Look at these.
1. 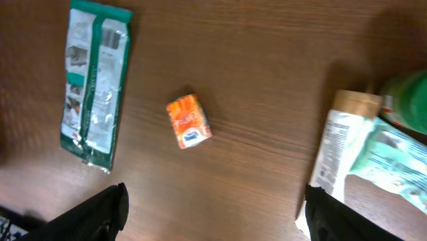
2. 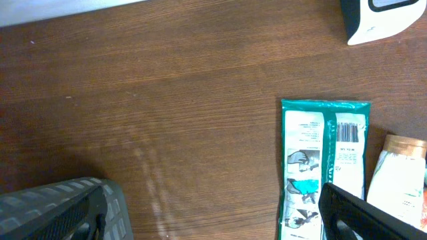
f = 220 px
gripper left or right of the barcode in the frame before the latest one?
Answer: right
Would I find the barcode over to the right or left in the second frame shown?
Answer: right
